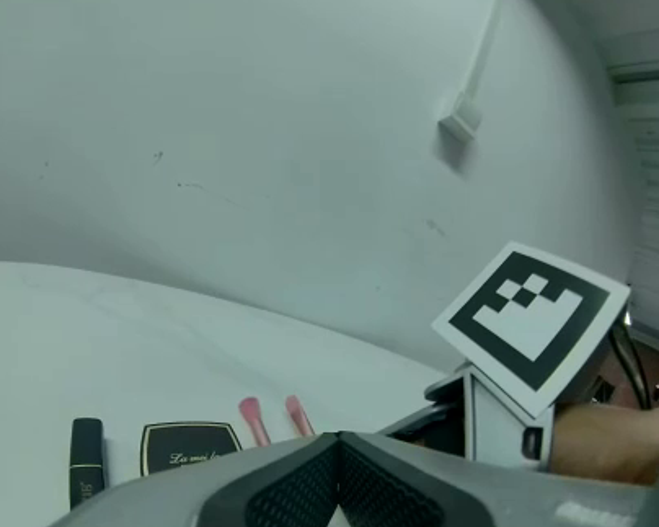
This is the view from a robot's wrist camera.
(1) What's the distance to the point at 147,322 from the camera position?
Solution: about 270 mm
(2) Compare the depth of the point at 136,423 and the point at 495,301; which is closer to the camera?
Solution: the point at 495,301
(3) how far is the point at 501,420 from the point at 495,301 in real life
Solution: about 51 mm
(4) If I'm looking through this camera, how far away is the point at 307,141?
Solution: about 462 mm
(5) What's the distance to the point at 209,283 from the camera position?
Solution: about 449 mm
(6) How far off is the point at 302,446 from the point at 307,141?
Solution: about 490 mm
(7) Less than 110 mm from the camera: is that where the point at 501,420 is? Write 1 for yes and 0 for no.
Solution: 1
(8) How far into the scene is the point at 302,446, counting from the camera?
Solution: about 79 mm
